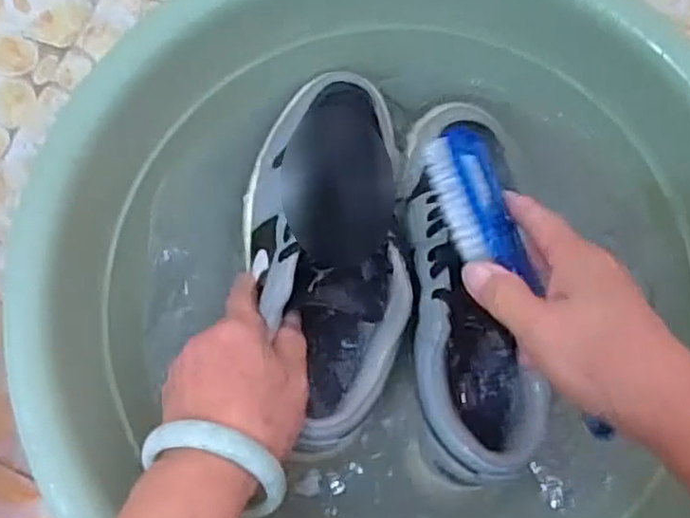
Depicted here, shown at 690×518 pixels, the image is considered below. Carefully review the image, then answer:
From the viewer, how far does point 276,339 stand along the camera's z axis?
408mm

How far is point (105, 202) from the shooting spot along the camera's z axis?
436mm

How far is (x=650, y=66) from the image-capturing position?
424mm

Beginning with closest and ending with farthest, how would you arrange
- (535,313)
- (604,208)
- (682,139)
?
(535,313)
(682,139)
(604,208)

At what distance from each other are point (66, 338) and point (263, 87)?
0.753 feet

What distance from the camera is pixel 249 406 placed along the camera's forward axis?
354 millimetres

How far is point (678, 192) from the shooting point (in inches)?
17.64

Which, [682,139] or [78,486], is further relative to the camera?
[682,139]

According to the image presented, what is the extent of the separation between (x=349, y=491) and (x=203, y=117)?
28.4 cm

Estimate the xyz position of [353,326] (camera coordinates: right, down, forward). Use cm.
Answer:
(0.5, 4.6, 46.3)

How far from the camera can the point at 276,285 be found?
407 millimetres

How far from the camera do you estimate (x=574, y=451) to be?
18.11 inches

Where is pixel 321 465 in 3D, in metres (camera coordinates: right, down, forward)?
(-0.015, 0.136, 0.455)

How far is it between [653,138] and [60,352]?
0.391 metres

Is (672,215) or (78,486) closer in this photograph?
(78,486)

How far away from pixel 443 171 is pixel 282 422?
0.531 feet

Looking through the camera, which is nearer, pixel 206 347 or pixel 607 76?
pixel 206 347

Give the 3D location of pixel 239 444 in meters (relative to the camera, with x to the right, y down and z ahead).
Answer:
(-0.052, 0.090, 0.336)

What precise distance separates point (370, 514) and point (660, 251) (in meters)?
0.263

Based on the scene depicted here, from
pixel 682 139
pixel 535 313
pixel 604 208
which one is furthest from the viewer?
pixel 604 208

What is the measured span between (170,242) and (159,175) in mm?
49

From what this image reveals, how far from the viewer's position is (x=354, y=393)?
41.8cm

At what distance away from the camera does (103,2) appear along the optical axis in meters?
0.601
